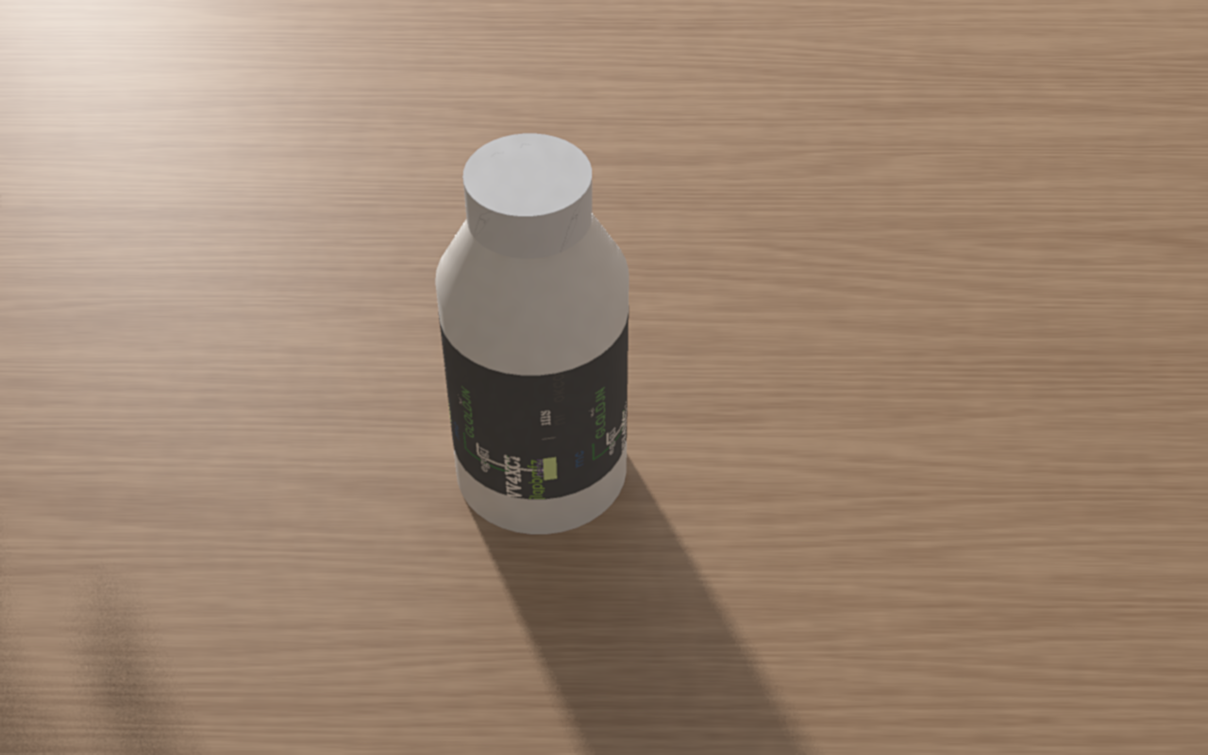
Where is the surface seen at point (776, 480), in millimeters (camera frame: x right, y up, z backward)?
(48, -29, -441)

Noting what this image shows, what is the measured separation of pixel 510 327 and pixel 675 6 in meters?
0.265

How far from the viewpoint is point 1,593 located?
0.415 metres

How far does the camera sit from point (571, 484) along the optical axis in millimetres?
415

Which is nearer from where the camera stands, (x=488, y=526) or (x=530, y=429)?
(x=530, y=429)

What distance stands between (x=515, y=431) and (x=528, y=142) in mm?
73

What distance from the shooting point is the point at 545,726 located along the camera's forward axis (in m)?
0.388

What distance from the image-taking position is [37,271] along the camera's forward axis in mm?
500

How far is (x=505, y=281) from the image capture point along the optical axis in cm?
37.0

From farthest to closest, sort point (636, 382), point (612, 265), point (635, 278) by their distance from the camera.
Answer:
point (635, 278), point (636, 382), point (612, 265)

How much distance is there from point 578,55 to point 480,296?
0.749 feet

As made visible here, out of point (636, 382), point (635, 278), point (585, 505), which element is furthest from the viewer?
point (635, 278)

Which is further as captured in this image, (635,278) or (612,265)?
(635,278)

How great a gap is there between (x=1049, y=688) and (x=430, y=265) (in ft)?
0.747

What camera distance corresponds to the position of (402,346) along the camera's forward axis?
1.564ft

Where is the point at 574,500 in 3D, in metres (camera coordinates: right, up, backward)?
(-0.008, -0.033, -0.421)

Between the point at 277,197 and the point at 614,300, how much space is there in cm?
18.5

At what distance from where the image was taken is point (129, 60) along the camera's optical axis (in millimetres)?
577

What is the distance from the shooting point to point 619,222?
515mm

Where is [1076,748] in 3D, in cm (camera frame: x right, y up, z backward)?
(11.5, -9.0, -38.3)

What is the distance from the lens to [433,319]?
485 mm

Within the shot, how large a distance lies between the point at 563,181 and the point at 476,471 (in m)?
0.092

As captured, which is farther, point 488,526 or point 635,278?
point 635,278
